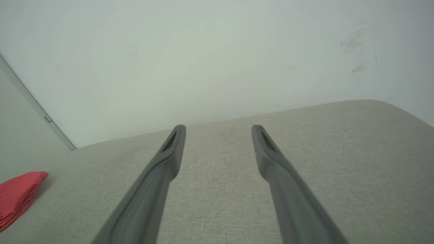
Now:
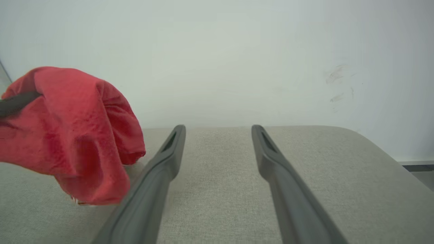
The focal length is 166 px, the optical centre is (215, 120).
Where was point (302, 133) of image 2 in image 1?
[323, 112]
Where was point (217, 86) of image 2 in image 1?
[226, 77]
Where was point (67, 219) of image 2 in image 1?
[102, 224]
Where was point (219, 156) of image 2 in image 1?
[237, 148]
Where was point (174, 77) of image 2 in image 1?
[183, 75]
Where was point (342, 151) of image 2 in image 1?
[370, 126]
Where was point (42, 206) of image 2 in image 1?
[80, 215]
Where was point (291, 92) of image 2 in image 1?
[306, 70]
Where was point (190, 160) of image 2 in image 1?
[207, 155]
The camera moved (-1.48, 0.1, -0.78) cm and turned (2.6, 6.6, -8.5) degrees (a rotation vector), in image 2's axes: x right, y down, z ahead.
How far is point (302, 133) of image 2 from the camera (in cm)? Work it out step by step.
Match in image 1: (323, 112)
Lens distortion: small
Without the rotation = (323, 112) rotated by (-2.6, -6.6, 8.5) degrees = (297, 133)
Shift in x = 297 − 302 = -5 px, too small to triangulate
Depth by eye ≈ 44.9 cm
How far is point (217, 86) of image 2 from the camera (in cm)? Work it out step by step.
Match in image 1: (226, 77)
Lens distortion: small
Without the rotation = (226, 77) rotated by (-2.6, -6.6, 8.5) degrees = (213, 86)
Shift in x = 213 − 217 = -4 px, too small to triangulate
Depth by eye ≈ 62.8 cm
